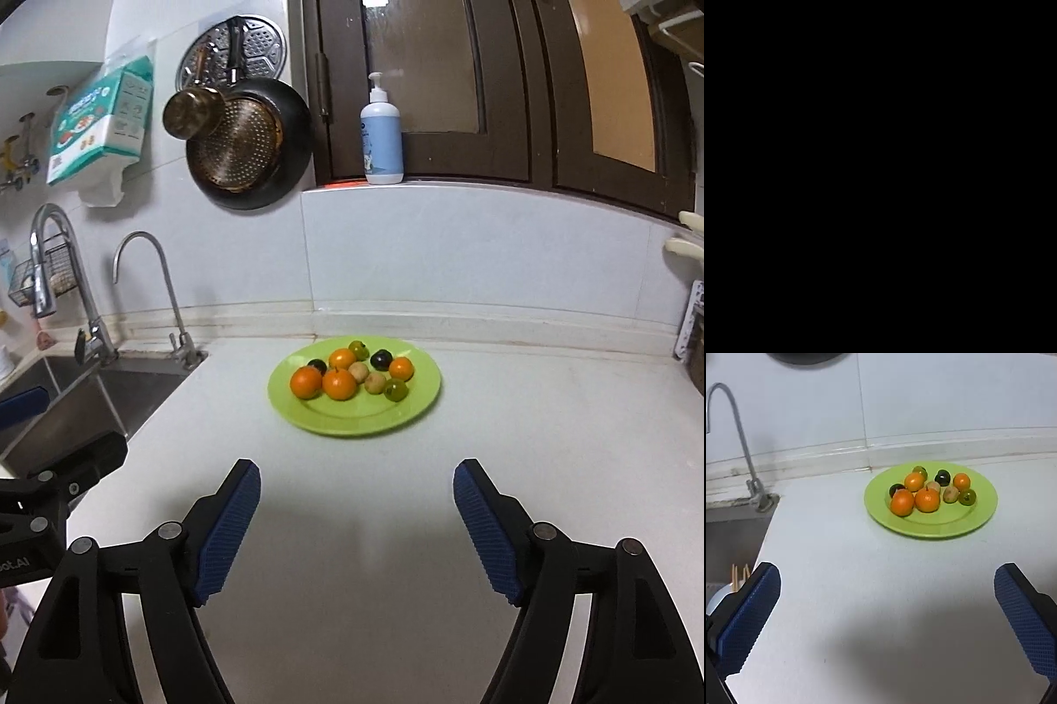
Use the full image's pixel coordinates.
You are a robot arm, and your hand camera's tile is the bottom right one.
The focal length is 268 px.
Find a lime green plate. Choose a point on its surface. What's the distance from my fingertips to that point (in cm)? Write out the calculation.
Where the fingertips would meet: at (886, 559), depth: about 13.1 cm
Lime green plate: at (934, 526), depth: about 37.7 cm
Ahead = object depth - fingertip depth = 37.7 - 13.1 = 24.6 cm
Right of the fingertips: about 6.8 cm
Down from the fingertips: about 1.8 cm
Distance = sqrt(ahead^2 + right^2 + down^2) = sqrt(24.6^2 + 6.8^2 + 1.8^2) = 25.6 cm
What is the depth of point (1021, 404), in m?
0.534
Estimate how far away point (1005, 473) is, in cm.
51.3
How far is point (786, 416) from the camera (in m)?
0.502
